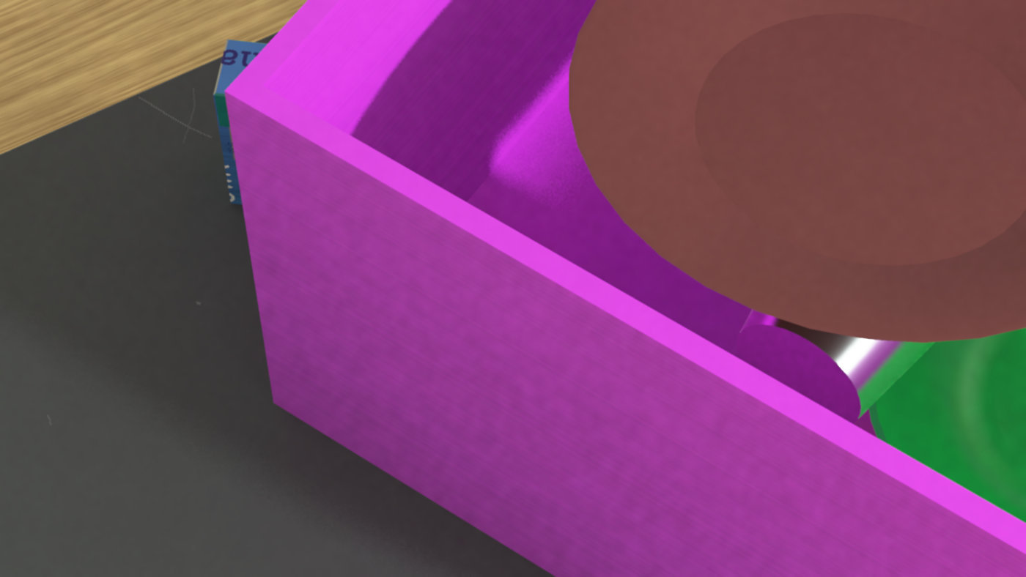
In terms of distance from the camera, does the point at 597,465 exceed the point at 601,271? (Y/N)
N
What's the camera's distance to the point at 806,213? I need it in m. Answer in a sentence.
It's 1.032 m away.
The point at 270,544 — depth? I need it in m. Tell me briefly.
Close to 1.158 m.
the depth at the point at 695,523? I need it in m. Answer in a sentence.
It's about 1.036 m away.
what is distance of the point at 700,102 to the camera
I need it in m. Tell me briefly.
Estimated at 1.065 m.
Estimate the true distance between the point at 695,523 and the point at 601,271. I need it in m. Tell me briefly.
0.210 m or so.
